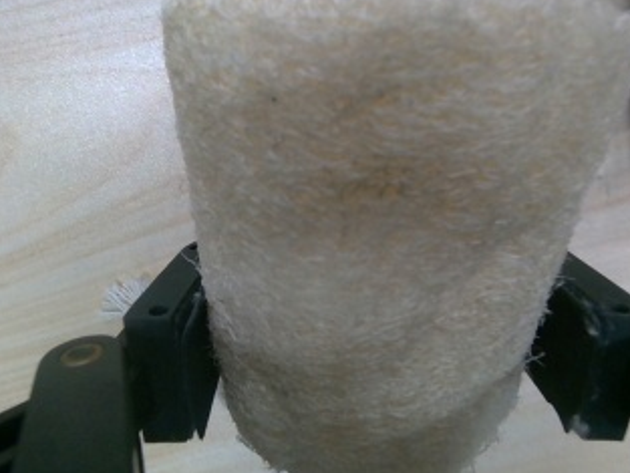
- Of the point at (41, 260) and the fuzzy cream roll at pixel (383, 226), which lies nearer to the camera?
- the fuzzy cream roll at pixel (383, 226)
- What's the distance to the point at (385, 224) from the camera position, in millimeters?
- 51 millimeters
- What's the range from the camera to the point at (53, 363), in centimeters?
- 6.5 centimeters
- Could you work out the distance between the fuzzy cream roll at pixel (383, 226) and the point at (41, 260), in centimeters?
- 10.6 centimeters
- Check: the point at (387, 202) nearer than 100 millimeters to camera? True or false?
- true
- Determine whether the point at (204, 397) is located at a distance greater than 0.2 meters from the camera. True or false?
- false
